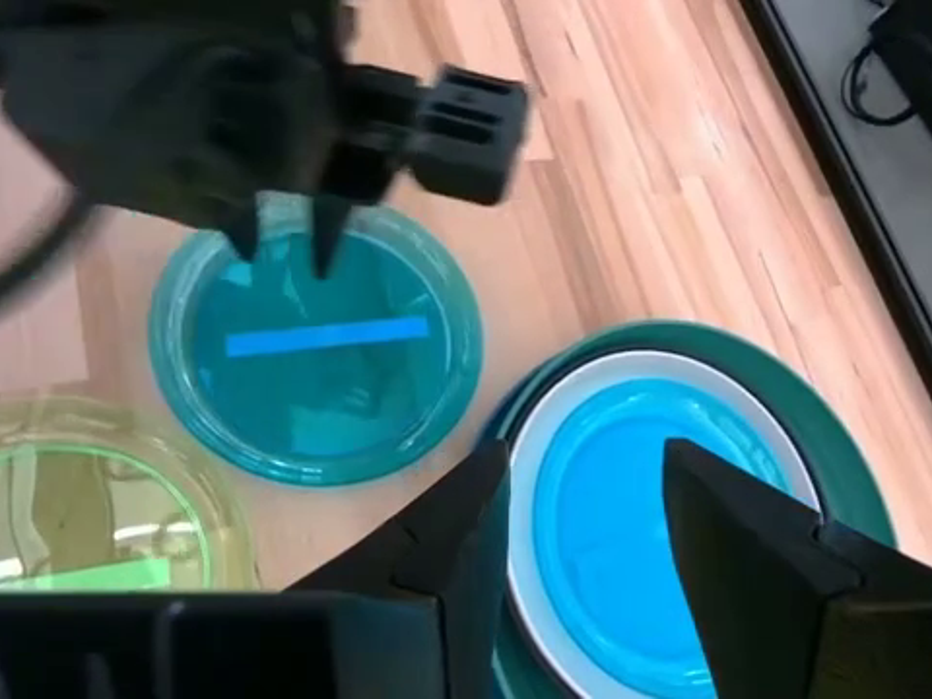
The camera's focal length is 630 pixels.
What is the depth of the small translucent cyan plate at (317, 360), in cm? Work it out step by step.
Physical size ≈ 16.3 cm
Opposite edges: (148, 323), (483, 364)
Apparent size = √((483 - 148)² + (364 - 323)²) = 337 px
Distance = focal length · physical size / apparent size = 630 · 16.3 / 337 = 30.5 cm
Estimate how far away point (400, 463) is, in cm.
30.8
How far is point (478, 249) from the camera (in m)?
0.373
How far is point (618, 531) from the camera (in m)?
0.316
